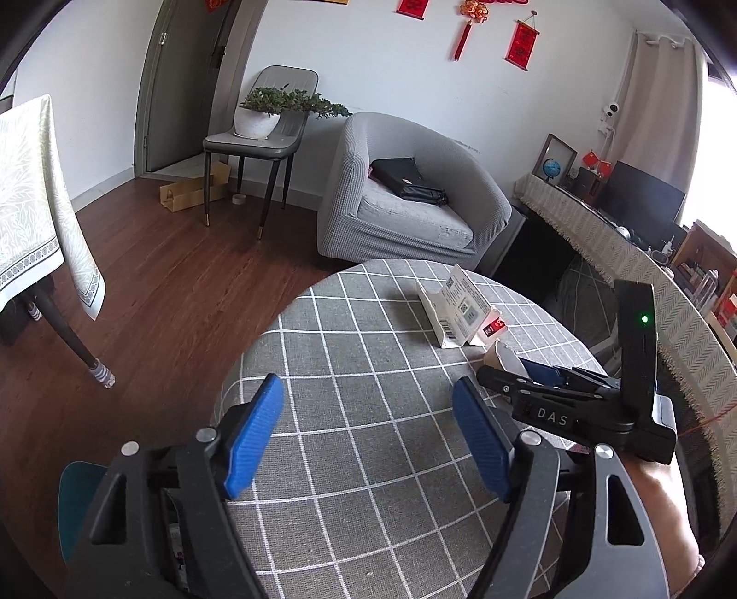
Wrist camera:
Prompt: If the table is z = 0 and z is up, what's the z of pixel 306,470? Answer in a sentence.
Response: It's 0 mm up.

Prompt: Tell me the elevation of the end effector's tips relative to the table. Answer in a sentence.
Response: The tips are 58 mm up.

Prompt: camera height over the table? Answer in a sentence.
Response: The camera is at 165 mm.

